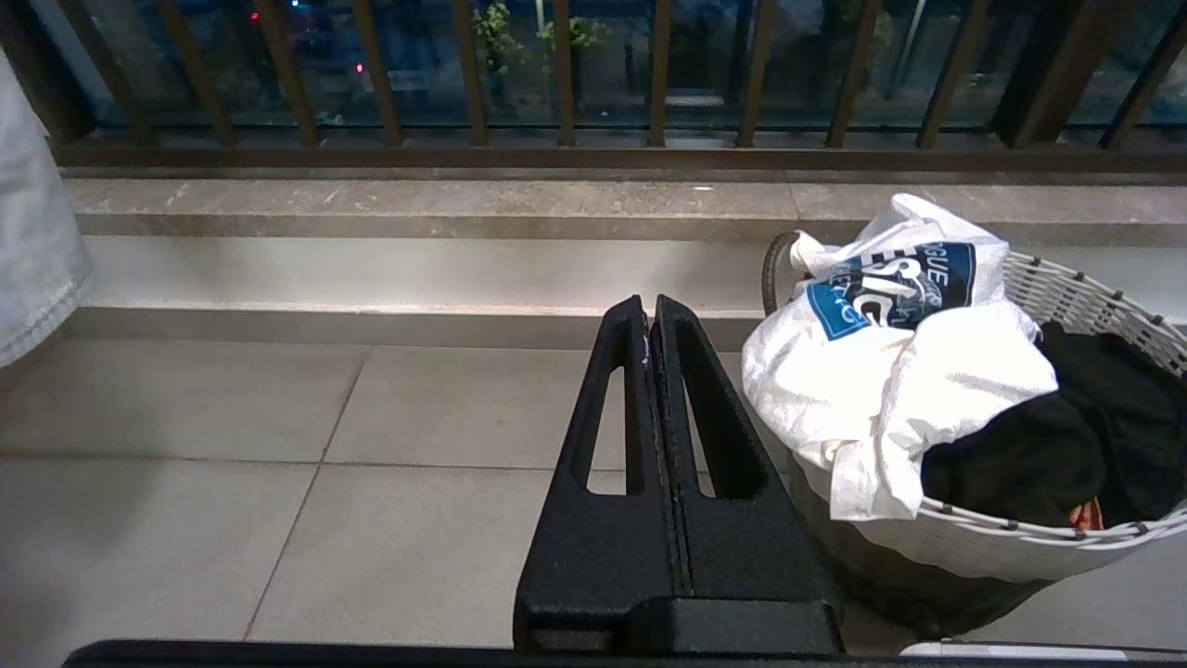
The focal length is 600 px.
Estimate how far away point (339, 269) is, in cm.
95.2
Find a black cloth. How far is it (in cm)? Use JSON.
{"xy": [1020, 471], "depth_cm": 52.3}
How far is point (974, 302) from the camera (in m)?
0.51
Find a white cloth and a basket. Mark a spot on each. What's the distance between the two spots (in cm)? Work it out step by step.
White cloth: pixel (887, 363), depth ≈ 48.8 cm
Basket: pixel (946, 567), depth ≈ 52.9 cm
Offset in the image plane ≈ 19.6 cm
Depth offset = 52.9 − 48.8 = 4.1 cm
Distance = √(offset in the image plane² + depth offset²) = √(19.6² + 4.1²) = 20.0 cm
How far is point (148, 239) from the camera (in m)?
0.92
